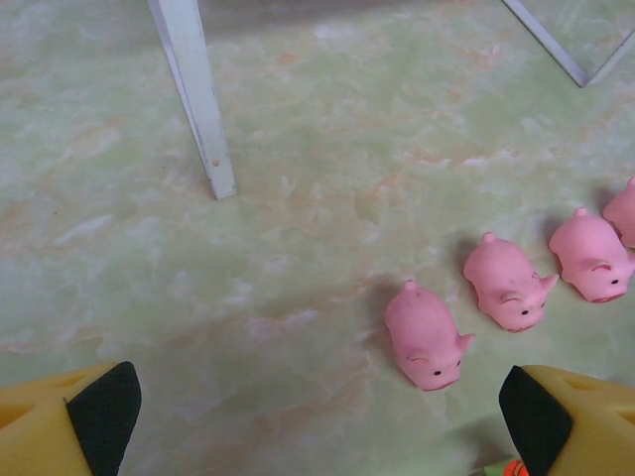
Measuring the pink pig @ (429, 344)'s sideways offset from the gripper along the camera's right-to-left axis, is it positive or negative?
Negative

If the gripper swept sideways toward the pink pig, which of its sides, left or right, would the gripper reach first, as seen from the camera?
Left

